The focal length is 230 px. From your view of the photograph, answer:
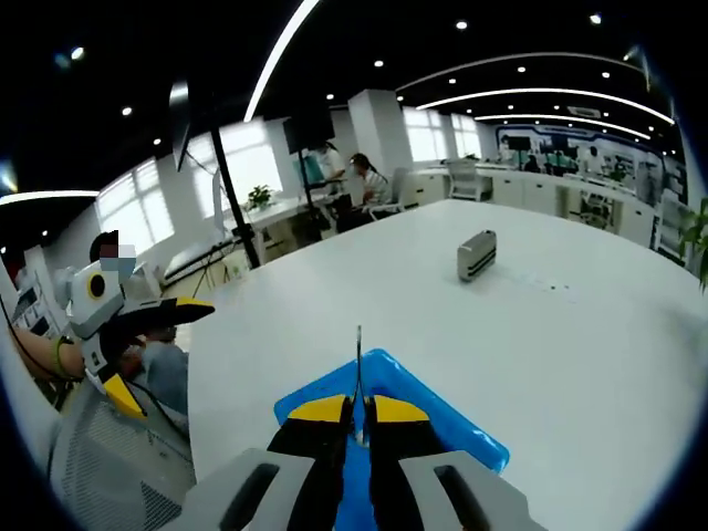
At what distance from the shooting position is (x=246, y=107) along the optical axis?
2827mm

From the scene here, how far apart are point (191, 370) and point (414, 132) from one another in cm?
589.1

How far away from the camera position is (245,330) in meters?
0.397

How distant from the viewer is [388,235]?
704mm

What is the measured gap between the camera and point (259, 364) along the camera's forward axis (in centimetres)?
31.0

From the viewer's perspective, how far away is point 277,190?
154.33 inches

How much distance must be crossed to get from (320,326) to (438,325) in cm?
18.2

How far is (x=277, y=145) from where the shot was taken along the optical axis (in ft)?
11.877

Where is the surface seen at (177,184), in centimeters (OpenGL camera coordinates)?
(-303.2, 168.6, -281.5)

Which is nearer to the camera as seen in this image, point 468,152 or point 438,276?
point 438,276

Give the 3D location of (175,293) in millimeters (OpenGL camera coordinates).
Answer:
(-2993, -164, -3002)

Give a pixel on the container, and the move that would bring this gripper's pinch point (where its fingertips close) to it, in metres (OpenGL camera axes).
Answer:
(469, 438), offset (0.080, -0.053, -0.005)

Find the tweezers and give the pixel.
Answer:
(358, 360)

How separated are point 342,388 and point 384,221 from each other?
74.6 cm

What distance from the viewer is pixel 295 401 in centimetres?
19.2

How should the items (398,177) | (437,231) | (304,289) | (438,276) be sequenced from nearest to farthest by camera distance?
(438,276) < (304,289) < (437,231) < (398,177)

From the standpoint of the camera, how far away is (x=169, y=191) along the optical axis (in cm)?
277.7

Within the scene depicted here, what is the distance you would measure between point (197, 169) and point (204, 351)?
4113mm
